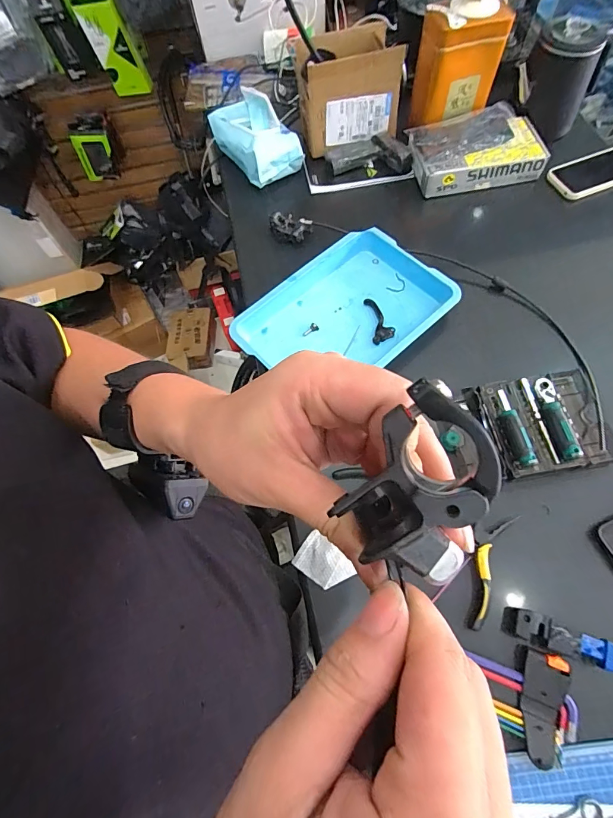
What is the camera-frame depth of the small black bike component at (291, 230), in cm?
71.5
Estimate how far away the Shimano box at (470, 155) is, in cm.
75.5
